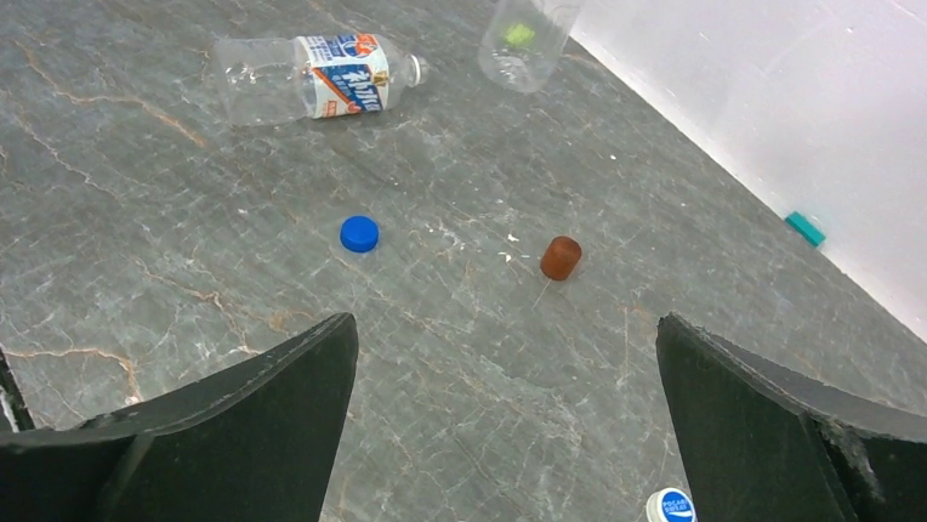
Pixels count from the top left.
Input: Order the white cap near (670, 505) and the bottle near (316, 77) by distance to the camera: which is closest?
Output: It looks like the white cap is nearer.
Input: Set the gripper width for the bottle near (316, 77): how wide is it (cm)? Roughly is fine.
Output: Maybe 7 cm.
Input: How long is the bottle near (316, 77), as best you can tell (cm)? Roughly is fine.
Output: My estimate is 20 cm.
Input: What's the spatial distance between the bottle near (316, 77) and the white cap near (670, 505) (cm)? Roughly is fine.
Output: It comes to 44 cm.
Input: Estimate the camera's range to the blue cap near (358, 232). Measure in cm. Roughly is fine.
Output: It's about 42 cm away.
